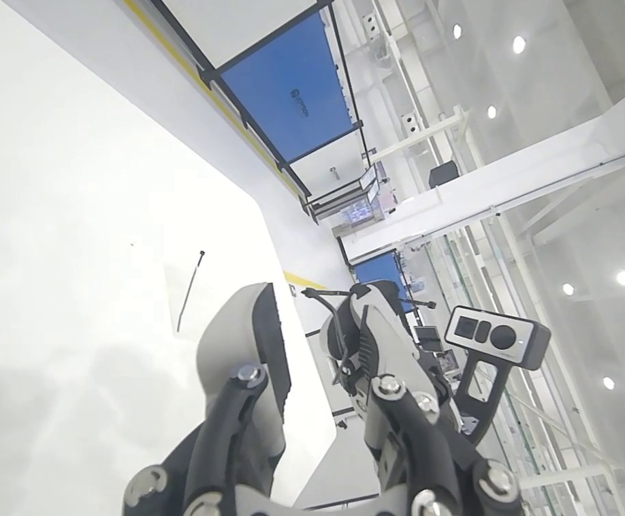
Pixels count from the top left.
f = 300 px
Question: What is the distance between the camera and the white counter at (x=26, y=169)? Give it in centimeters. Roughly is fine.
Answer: 26

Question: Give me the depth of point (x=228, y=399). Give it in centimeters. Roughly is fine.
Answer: 8

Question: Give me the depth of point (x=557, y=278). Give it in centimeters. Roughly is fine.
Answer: 355

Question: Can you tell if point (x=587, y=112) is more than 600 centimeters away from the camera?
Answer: no

